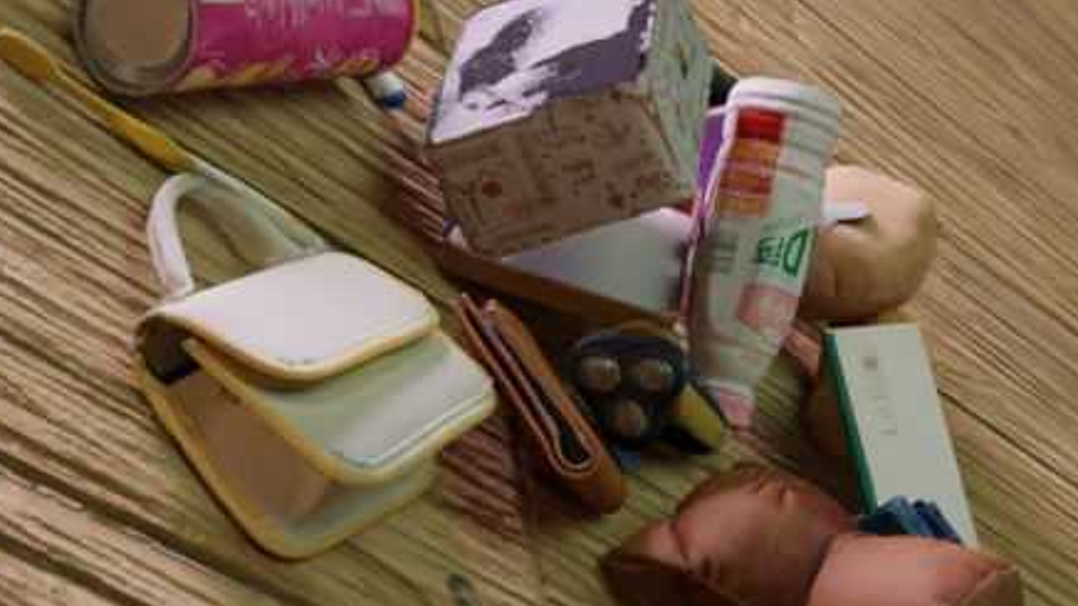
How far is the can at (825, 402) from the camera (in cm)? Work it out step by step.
Endpoints: (903, 304), (828, 458)
True size ≈ 11.0 cm
Size in pixels = √((903 − 828)² + (458 − 304)²) = 171 px
Focal length ≈ 2270 px
Depth = focal length × true size ÷ size in pixels = 2270 × 11.0 ÷ 171 = 146.0 cm
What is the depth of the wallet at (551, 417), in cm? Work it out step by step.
Endpoints: (459, 294), (610, 514)
True size ≈ 12.9 cm
Size in pixels = √((610 − 459)² + (514 − 294)²) = 267 px
Depth = focal length × true size ÷ size in pixels = 2270 × 12.9 ÷ 267 = 109.7 cm
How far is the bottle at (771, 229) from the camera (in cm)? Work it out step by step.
Endpoints: (800, 82), (727, 423)
True size ≈ 19.9 cm
Size in pixels = √((800 − 727)² + (423 − 82)²) = 349 px
Depth = focal length × true size ÷ size in pixels = 2270 × 19.9 ÷ 349 = 129.4 cm
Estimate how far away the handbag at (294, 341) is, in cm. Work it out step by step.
Endpoints: (162, 182), (408, 502)
True size ≈ 17.5 cm
Size in pixels = √((408 − 162)² + (502 − 182)²) = 404 px
Depth = focal length × true size ÷ size in pixels = 2270 × 17.5 ÷ 404 = 98.3 cm
